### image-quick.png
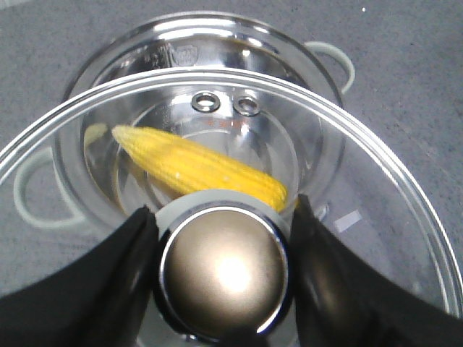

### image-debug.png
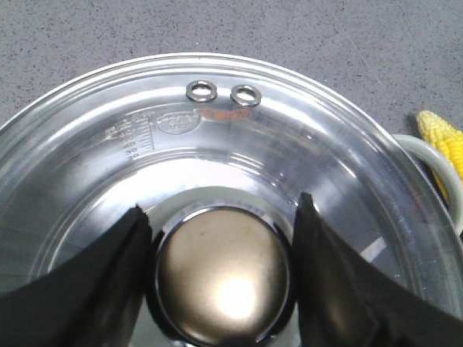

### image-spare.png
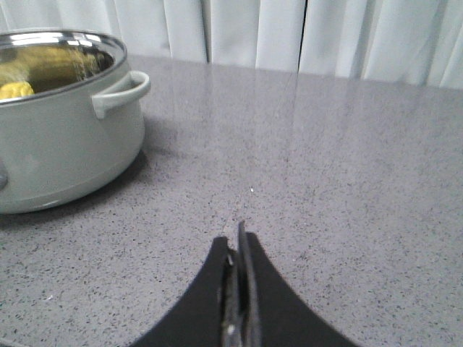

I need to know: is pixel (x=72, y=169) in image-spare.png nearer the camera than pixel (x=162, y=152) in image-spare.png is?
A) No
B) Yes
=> B
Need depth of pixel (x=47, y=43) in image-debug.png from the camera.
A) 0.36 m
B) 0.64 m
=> A
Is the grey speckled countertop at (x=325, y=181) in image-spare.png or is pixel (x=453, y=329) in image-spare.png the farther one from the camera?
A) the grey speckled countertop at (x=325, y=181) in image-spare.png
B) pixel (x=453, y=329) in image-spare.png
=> A
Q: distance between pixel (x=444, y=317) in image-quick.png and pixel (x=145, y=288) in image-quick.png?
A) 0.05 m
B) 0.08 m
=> B
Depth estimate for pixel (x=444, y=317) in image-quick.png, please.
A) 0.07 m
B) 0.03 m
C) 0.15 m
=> A
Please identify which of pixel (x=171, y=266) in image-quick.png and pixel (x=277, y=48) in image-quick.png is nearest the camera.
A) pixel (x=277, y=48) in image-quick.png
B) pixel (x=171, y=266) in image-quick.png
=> B
